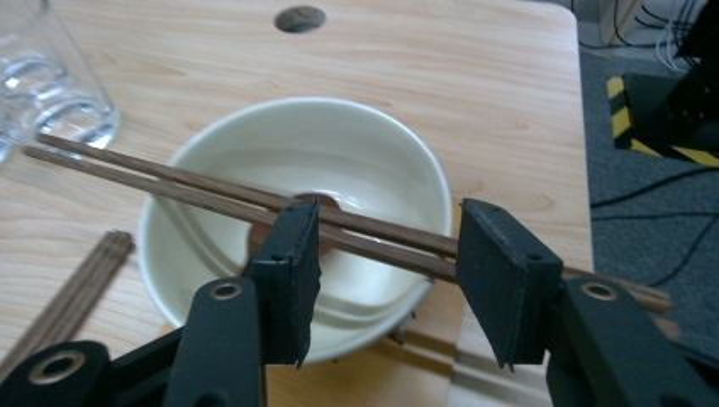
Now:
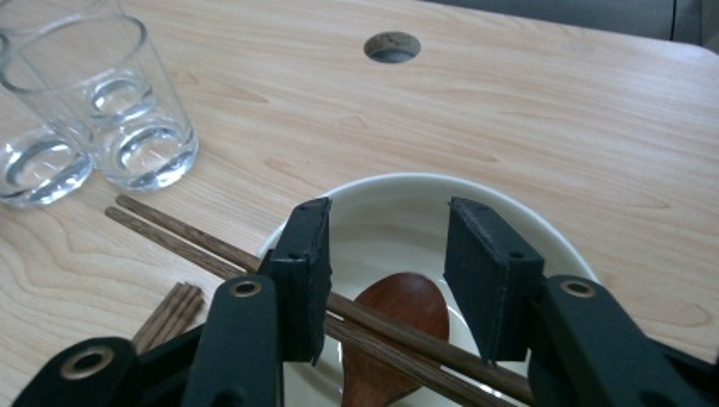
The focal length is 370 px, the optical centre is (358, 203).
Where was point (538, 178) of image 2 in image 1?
[425, 116]
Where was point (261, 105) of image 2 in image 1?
[179, 78]
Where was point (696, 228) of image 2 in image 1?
[546, 141]
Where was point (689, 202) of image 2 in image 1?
[542, 123]
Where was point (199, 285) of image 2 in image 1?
[129, 231]
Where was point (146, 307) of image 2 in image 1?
[79, 257]
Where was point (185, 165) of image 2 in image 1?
[108, 135]
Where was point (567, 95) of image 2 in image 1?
[451, 49]
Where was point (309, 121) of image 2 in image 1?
[225, 87]
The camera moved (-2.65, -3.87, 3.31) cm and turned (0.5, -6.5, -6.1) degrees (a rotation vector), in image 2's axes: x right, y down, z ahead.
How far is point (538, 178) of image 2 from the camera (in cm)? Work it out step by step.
Same point in image 1: (425, 116)
Lens distortion: small
With the camera's turn undone = (425, 116) rotated by (-0.5, 6.5, 6.1) degrees = (478, 127)
Disparity in x = 478 - 538 = -60 px
Pixels from centre = 478 - 358 = 120 px
Depth = (focal length * move right - pixels from centre * move ahead) / disparity = (370 * (-2.65) - 120 * 3.31) / (-60) = (-980.5 - 397.2) / (-60) = -1377.7 / (-60) = 23.0 cm
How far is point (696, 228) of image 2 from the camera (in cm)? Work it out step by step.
Same point in image 1: (546, 141)
Lens distortion: small
With the camera's turn undone = (546, 141) rotated by (-0.5, 6.5, 6.1) degrees = (608, 164)
Disparity in x = 608 - 696 = -88 px
Pixels from centre = 608 - 358 = 250 px
Depth = (focal length * move right - pixels from centre * move ahead) / disparity = (370 * (-2.65) - 250 * 3.31) / (-88) = (-980.5 - 827.5) / (-88) = -1808 / (-88) = 20.5 cm
